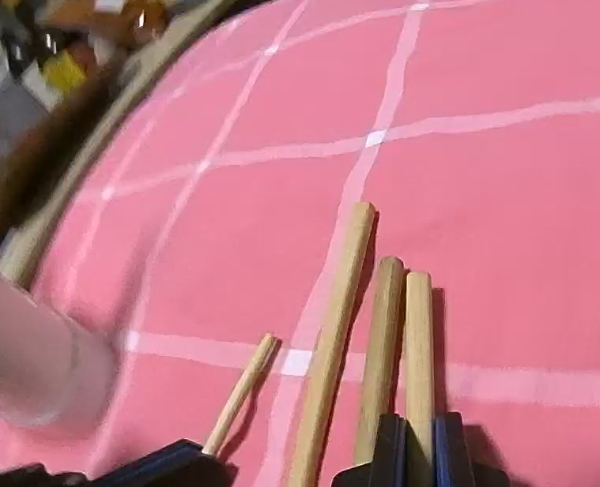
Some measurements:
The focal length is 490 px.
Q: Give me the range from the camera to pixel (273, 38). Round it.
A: ~33 centimeters
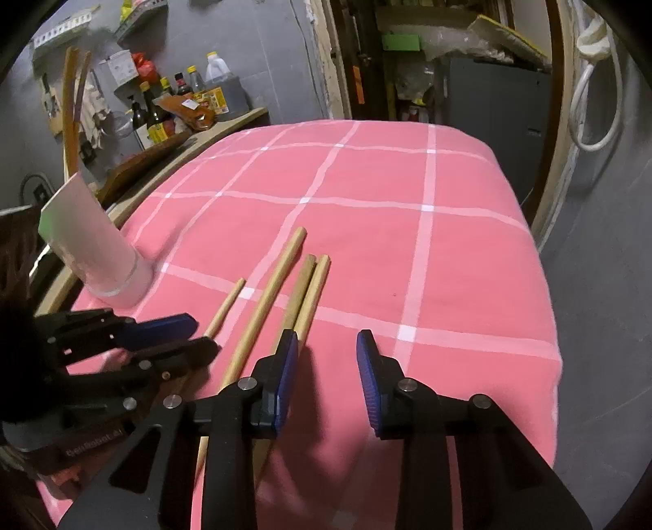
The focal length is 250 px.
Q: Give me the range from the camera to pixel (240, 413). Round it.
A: ~6 centimeters
